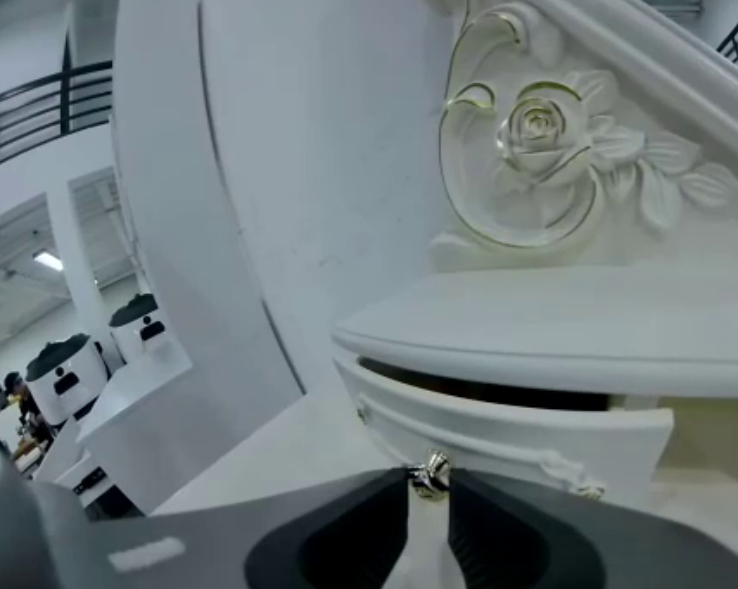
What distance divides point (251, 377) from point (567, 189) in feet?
2.65

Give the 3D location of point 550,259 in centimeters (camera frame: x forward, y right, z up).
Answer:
(16.2, 13.0, 3.0)

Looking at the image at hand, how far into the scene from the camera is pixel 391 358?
4.73 inches

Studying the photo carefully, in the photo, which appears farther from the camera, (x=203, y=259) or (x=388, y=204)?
(x=203, y=259)

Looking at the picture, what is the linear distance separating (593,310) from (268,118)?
0.58 m

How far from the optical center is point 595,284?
11.5cm

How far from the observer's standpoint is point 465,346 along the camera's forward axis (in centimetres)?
9.6

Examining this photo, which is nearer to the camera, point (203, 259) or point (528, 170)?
point (528, 170)

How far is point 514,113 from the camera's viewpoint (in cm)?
14.0

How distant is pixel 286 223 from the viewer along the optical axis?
0.53m

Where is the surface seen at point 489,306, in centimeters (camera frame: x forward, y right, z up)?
(13.1, 6.5, -0.5)

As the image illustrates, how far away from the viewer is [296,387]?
809 millimetres

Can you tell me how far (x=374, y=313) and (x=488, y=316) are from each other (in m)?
0.08

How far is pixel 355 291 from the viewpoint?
435 mm

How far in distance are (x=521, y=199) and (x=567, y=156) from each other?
4.6cm

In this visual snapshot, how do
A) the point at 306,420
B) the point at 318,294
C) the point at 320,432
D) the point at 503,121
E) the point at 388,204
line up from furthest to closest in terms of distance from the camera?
the point at 318,294 → the point at 388,204 → the point at 306,420 → the point at 320,432 → the point at 503,121

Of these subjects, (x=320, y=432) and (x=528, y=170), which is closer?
(x=528, y=170)

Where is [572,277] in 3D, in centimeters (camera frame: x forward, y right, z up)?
(13.4, 12.7, 1.6)

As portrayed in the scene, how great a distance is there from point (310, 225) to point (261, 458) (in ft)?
1.22

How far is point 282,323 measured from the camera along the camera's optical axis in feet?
2.38

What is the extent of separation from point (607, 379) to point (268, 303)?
772 millimetres

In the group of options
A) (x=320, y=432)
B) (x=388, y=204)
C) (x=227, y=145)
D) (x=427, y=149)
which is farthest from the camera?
(x=227, y=145)

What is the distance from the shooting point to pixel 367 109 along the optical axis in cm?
30.2
